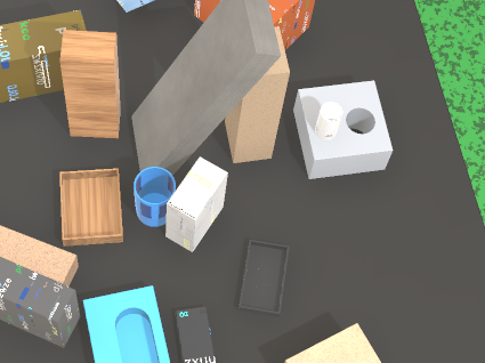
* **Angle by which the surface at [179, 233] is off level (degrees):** 90°
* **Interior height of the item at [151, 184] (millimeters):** 53 mm
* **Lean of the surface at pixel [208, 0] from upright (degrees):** 0°
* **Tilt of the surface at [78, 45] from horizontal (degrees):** 0°
